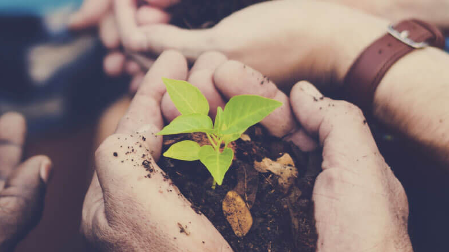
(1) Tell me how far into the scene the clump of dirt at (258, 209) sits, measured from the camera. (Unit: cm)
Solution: 24.0 centimetres
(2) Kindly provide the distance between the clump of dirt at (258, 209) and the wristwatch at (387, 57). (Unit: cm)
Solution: 13.4 centimetres
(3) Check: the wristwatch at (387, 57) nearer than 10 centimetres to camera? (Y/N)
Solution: N
